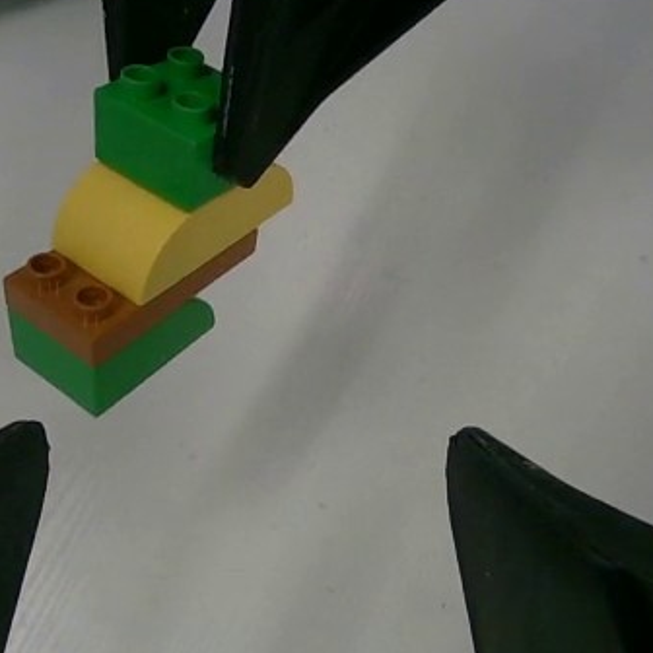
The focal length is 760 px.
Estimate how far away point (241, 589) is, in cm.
35.0
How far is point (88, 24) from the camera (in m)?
0.445
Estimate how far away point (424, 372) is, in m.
0.392
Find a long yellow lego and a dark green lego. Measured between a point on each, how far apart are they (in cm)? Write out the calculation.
Long yellow lego: pixel (131, 238), depth: about 17.8 cm
Dark green lego: pixel (156, 115), depth: about 17.0 cm
Difference across the image: about 2.7 cm
Depth difference = 17.8 - 17.0 = 0.8 cm
Distance = sqrt(difference across the image^2 + depth difference^2) = sqrt(2.7^2 + 0.8^2) = 2.8 cm
